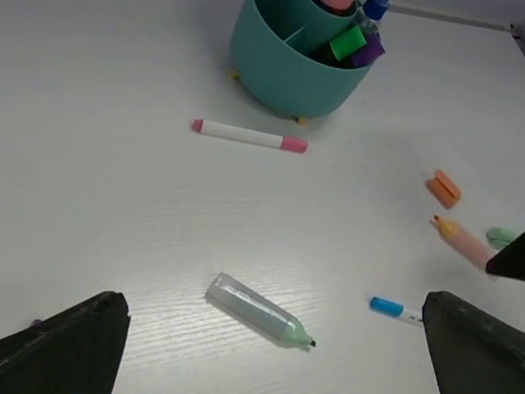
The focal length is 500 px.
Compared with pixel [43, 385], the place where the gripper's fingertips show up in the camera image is higher.
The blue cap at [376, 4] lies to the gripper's right.
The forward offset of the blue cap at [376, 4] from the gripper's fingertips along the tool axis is 41.1 centimeters.
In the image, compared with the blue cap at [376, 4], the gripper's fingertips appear lower.
